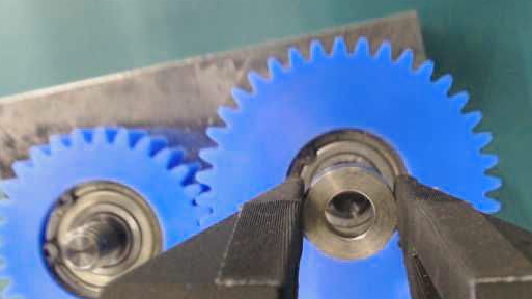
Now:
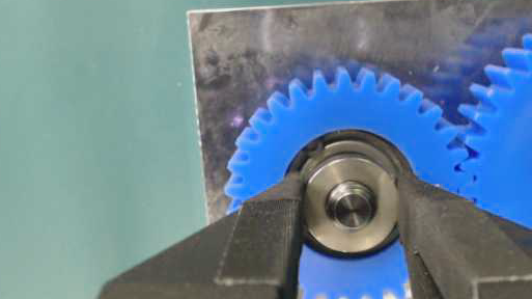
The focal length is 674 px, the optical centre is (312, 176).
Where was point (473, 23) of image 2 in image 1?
[235, 76]
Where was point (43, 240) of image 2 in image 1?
out of view
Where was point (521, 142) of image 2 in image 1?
[247, 171]
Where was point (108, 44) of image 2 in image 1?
out of view
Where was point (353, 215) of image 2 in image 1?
[83, 255]
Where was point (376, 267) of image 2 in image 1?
out of view
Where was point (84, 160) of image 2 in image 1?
out of view
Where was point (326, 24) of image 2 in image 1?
[104, 97]
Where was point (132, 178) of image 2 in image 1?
out of view
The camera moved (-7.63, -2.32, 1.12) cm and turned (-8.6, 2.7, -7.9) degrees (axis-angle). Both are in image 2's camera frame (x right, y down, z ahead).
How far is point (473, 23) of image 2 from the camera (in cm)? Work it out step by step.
Match in image 1: (235, 76)
Lens distortion: small
Without the rotation = (235, 76) rotated by (8.6, -2.7, 7.9) degrees = (222, -44)
Shift in x = 222 − 473 = -251 px
Pixels from centre = 222 − 312 = -90 px
Depth = (focal length × move right − pixels from centre × move ahead) ÷ shift = (674 × (-7.63) − (-90) × 1.12) ÷ (-251) = (-5142.62 − (-100.8)) ÷ (-251) = -5041.82 ÷ (-251) = 20.1 cm
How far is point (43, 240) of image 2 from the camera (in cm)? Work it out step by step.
Match in image 1: out of view, so can't triangulate
Estimated depth ≈ 24.2 cm
